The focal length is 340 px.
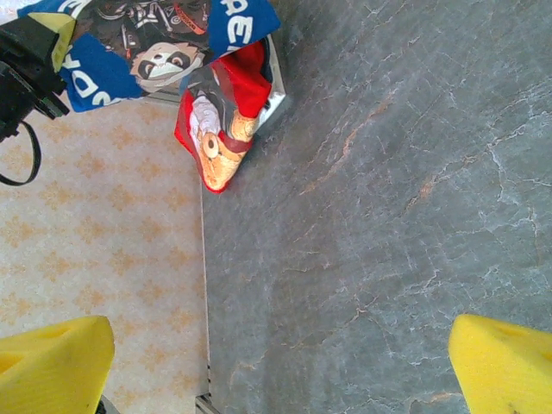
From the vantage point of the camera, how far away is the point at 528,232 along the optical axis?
236mm

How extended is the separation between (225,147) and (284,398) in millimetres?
380

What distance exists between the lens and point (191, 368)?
783mm

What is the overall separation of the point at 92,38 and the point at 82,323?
1.250ft

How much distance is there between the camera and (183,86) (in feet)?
2.11

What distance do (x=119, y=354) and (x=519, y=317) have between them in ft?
2.39

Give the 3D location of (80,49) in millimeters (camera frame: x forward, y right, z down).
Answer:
(363, -216, -168)

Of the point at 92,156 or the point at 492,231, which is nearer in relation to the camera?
the point at 492,231

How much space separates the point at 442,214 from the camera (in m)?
0.29

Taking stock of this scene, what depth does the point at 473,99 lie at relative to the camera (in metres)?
0.27

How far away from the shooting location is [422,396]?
302 millimetres

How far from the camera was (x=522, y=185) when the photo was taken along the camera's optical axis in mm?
239

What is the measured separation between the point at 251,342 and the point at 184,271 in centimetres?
31.2

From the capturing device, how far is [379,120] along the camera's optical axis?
34.6 cm

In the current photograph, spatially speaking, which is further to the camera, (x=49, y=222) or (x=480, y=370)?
(x=49, y=222)

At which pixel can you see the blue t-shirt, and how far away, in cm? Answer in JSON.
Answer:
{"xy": [95, 73], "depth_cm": 37.1}

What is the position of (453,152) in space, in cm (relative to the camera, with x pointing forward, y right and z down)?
(28.2, 14.6, -4.4)

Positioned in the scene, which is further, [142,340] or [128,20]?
[142,340]
